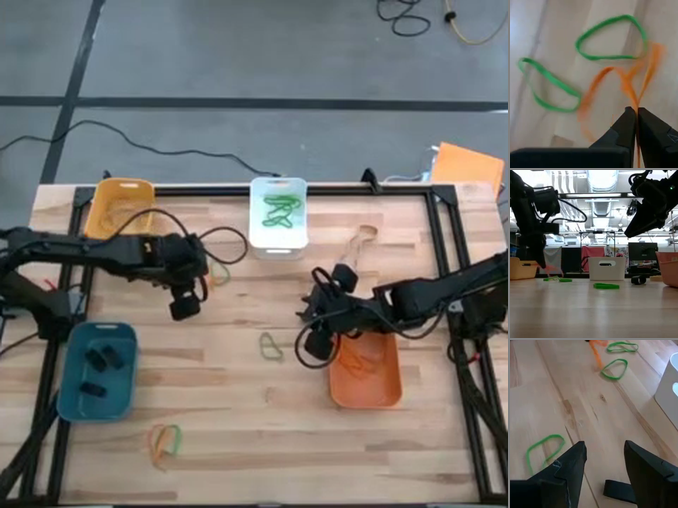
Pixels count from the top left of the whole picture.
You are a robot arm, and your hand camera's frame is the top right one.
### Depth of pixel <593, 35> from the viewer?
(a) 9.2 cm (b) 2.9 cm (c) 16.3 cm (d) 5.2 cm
c

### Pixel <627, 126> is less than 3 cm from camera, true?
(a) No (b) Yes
a

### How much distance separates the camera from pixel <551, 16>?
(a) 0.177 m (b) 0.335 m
a

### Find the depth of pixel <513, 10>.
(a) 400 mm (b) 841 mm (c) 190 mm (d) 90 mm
c

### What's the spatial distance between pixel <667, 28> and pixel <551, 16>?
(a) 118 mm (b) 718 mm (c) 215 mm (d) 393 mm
a

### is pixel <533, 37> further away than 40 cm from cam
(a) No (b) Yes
a

